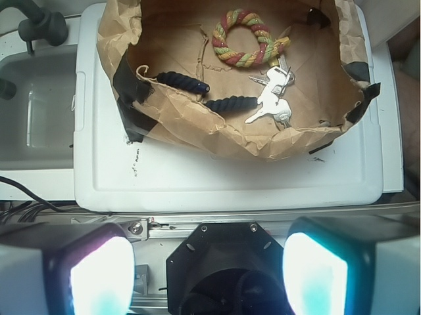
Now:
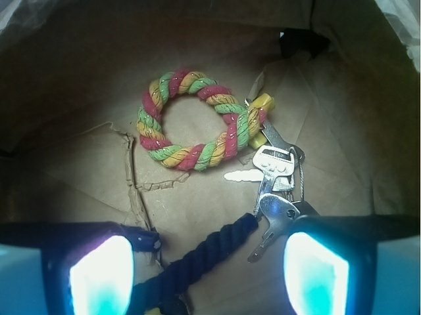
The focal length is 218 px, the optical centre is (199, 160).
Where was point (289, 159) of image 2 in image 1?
[286, 77]
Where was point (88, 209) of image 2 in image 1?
[172, 66]
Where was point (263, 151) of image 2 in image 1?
[274, 69]
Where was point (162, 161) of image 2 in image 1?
[221, 54]
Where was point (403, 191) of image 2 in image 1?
[337, 110]
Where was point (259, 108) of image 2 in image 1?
[281, 42]
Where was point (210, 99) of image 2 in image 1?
[257, 32]
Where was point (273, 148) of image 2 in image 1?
[280, 69]
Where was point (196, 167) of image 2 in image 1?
[237, 63]
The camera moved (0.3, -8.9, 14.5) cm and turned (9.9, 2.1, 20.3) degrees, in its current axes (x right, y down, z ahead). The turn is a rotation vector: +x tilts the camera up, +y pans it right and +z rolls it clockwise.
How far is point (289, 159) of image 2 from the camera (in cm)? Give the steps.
Same point in image 1: (286, 77)
Lens distortion: small
With the camera's turn undone = (286, 77) rotated by (-9.9, -2.1, -20.3) degrees = (247, 96)
Parallax in y = 96 − 159 = -63 px
Pixels from centre = 96 − 160 = -64 px
Depth = (focal length × move down − pixels from centre × move ahead) ÷ parallax = (218 × (-8.9) − (-64) × 14.5) ÷ (-63) = (-1940.2 − (-928)) ÷ (-63) = -1012.2 ÷ (-63) = 16.1 cm
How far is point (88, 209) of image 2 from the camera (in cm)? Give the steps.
Same point in image 1: (172, 66)
Lens distortion: small
With the camera's turn undone = (172, 66) rotated by (-9.9, -2.1, -20.3) degrees = (142, 122)
Parallax in y = 122 − 209 = -87 px
Pixels from centre = 122 − 160 = -38 px
Depth = (focal length × move down − pixels from centre × move ahead) ÷ parallax = (218 × (-8.9) − (-38) × 14.5) ÷ (-87) = (-1940.2 − (-551)) ÷ (-87) = -1389.2 ÷ (-87) = 16.0 cm
